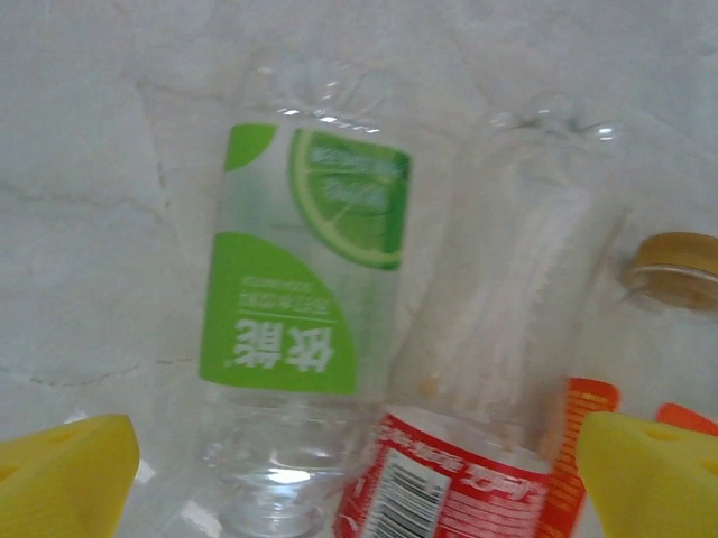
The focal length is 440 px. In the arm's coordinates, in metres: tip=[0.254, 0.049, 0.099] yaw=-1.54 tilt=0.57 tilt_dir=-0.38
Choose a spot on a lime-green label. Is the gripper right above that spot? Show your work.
Lime-green label: at (277, 335)
Where the gripper would land: (328, 404)
Gap right in the picture ≈ -0.013 m
Gap up in the picture ≈ 0.019 m
Picture right, in the arm's axes = (cos(yaw), sin(yaw)) = (cos(-1.54), sin(-1.54)) = (0.031, -1.000)
Picture up, in the arm's axes = (-sin(yaw), cos(yaw)) = (1.000, 0.031)
Move = gap right × picture right + gap up × picture up = -0.013 × (0.031, -1.000) + 0.019 × (1.000, 0.031) = (0.019, 0.014) m
Target = tip + move = (0.254, 0.049) + (0.019, 0.014) = (0.273, 0.063) m
Length of the move = √(0.019² + 0.014²) = 0.024 m
Lined up (within 0.02 m)? 0.024 ≥ 0.02, so no
